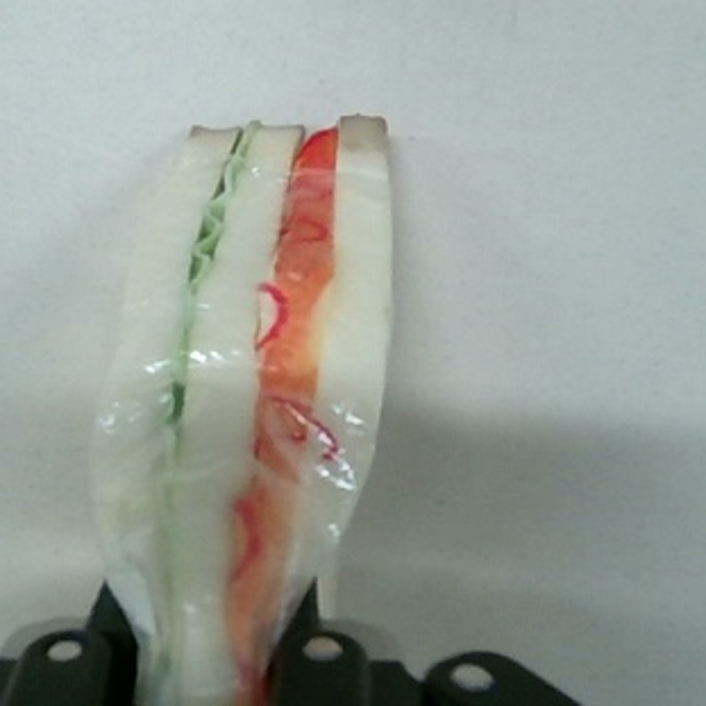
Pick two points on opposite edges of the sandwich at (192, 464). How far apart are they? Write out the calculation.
True span ~ 4.4 cm
Edges: (91, 446), (359, 494)
Apparent span = sqrt((359 - 91)**2 + (494 - 446)**2) = 272 px
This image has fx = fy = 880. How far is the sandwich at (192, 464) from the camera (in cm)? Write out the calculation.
Depth = focal length * true span / apparent span = 880 * 4.4 / 272 = 14.2 cm
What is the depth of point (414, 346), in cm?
20.9
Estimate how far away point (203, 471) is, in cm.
13.6
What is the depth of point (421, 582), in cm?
21.0
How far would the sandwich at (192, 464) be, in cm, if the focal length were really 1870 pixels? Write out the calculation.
Depth = focal length * true span / apparent span = 1870 * 4.4 / 272 = 30.2 cm
